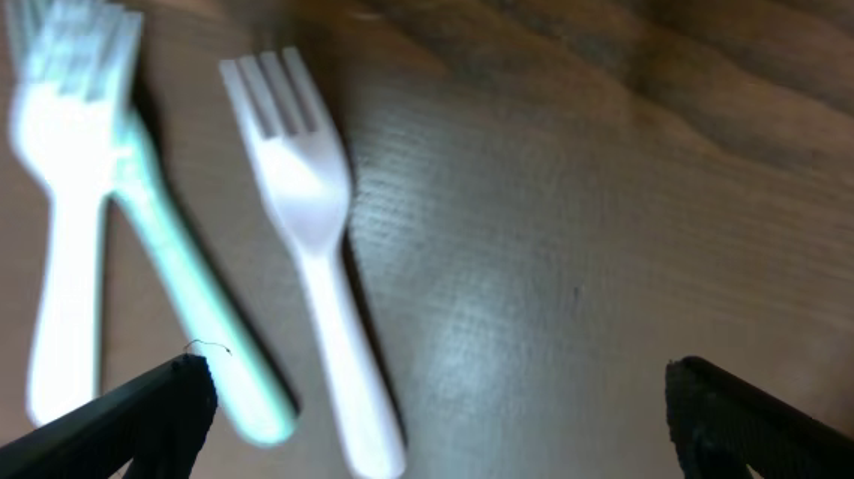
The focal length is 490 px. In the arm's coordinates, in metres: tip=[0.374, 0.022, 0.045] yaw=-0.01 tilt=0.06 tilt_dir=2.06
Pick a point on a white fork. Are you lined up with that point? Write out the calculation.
White fork: pixel (310, 241)
Going straight down, the gripper lands at: (435, 246)
Offset right in the image ≈ -0.037 m
Offset up in the image ≈ 0.002 m
Image right, in the arm's axes = (cos(yaw), sin(yaw)) = (cos(-0.01), sin(-0.01)) = (1.000, -0.010)
Image up, in the arm's axes = (-sin(yaw), cos(yaw)) = (0.010, 1.000)
Move = offset right × image right + offset up × image up = -0.037 × (1.000, -0.010) + 0.002 × (0.010, 1.000) = (-0.037, 0.002) m
Target = tip + move = (0.374, 0.022) + (-0.037, 0.002) = (0.337, 0.024) m
Length of the move = √((-0.037)² + 0.002²) = 0.037 m
Lined up (within 0.02 m)? 0.037 ≥ 0.02, so no
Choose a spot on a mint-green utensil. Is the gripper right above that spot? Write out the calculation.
Mint-green utensil: pixel (191, 300)
Going straight down, the gripper lands at: (435, 246)
Offset right in the image ≈ -0.079 m
Offset up in the image ≈ -0.022 m
Image right, in the arm's axes = (cos(yaw), sin(yaw)) = (cos(-0.01), sin(-0.01)) = (1.000, -0.010)
Image up, in the arm's axes = (-sin(yaw), cos(yaw)) = (0.010, 1.000)
Move = offset right × image right + offset up × image up = -0.079 × (1.000, -0.010) + (-0.022) × (0.010, 1.000) = (-0.079, -0.021) m
Target = tip + move = (0.374, 0.022) + (-0.079, -0.021) = (0.295, 0.001) m
Length of the move = √((-0.079)² + (-0.021)²) = 0.082 m
Lined up (within 0.02 m)? 0.082 ≥ 0.02, so no
